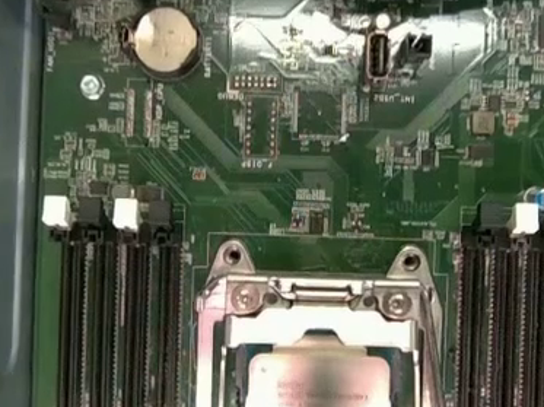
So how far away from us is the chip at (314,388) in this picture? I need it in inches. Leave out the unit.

6.8

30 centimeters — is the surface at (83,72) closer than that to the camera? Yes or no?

Yes.

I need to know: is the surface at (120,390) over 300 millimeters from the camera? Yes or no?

No.

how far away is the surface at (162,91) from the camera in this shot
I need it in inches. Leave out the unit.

7.3

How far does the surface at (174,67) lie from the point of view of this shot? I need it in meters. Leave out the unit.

0.179

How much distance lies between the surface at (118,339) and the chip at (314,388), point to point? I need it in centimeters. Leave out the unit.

6.3

